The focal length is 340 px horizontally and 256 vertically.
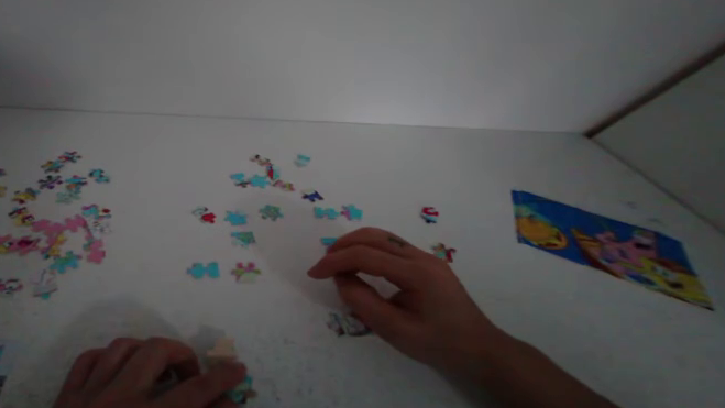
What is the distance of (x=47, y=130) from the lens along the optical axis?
0.284 meters

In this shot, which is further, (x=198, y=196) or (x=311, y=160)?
(x=311, y=160)

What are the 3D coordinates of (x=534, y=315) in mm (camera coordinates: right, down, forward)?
(132, 120, 395)

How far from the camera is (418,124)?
0.499 m

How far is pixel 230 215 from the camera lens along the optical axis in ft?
1.042

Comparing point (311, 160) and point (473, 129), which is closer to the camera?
point (311, 160)

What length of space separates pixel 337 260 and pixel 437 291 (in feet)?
0.195

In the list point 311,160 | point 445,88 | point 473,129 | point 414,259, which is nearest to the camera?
point 414,259

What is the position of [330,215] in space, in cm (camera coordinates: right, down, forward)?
(-3.2, 1.6, 36.5)

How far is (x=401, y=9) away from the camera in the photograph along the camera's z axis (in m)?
0.427

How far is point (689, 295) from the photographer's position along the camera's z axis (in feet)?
1.526

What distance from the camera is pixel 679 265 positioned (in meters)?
0.490

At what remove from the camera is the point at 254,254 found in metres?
0.302

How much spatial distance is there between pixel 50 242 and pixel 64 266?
3.2 cm

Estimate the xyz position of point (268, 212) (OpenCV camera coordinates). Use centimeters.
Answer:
(-8.9, 1.3, 33.7)

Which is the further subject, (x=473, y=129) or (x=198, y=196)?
(x=473, y=129)

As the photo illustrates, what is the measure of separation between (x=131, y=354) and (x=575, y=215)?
479mm

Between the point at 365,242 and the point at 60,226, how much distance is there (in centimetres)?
25.2

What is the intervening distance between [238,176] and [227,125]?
10.3 centimetres

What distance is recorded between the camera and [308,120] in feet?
1.378

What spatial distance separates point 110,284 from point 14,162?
0.204m

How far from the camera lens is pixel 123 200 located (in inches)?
10.96

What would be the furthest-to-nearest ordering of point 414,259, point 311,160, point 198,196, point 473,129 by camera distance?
point 473,129, point 311,160, point 198,196, point 414,259
